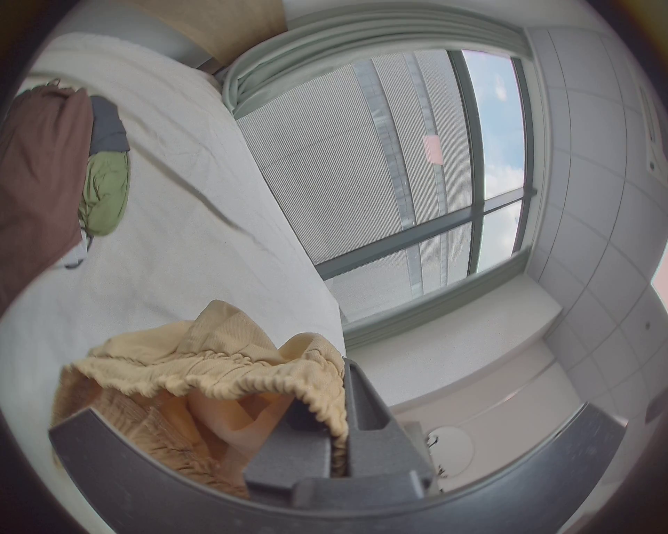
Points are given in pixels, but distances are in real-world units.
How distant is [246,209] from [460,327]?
2263 mm

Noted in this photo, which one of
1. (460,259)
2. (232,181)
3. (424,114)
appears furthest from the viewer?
(460,259)

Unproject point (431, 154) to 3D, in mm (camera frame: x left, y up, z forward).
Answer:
(-750, 851, 1113)

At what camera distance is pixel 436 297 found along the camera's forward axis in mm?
1718

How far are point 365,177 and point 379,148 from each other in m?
0.22

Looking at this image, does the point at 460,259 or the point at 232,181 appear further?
the point at 460,259

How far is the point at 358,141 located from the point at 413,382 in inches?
84.80

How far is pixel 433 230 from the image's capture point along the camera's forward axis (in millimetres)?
1378

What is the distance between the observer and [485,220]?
1.40 meters

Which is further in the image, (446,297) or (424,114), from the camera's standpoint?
(446,297)

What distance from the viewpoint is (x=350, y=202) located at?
1.29 meters

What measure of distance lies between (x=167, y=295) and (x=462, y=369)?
7.211ft

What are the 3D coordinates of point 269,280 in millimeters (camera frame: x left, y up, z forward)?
(234, -49, 648)

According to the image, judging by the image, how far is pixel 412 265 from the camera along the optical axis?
156.2 centimetres

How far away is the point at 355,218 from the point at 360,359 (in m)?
1.55

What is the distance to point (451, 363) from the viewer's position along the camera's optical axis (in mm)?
1493

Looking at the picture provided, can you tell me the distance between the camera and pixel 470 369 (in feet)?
4.48

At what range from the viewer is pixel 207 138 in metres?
0.48

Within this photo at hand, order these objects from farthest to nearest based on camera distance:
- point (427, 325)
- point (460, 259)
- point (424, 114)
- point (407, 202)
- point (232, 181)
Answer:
point (427, 325) → point (460, 259) → point (407, 202) → point (424, 114) → point (232, 181)

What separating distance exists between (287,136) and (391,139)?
692 millimetres

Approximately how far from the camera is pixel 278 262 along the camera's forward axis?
0.78 metres

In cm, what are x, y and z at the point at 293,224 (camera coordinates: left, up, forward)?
(29.1, 32.6, 131.5)

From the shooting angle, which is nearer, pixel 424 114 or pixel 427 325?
pixel 424 114
